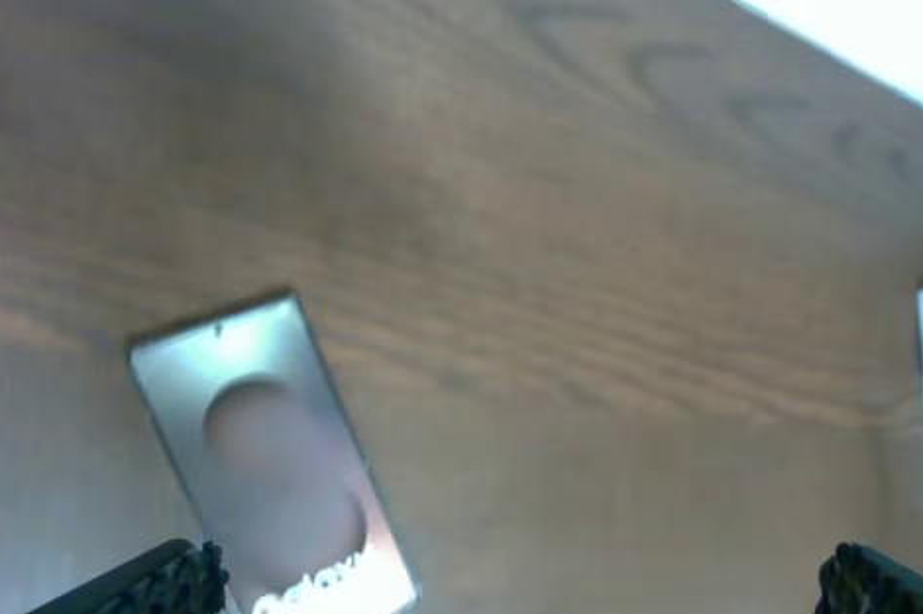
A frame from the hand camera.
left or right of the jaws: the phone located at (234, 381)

left

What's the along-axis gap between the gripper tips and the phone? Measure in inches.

around 7.1 in

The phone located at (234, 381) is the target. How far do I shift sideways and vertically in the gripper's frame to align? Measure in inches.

5.1 in left, 2.5 in down

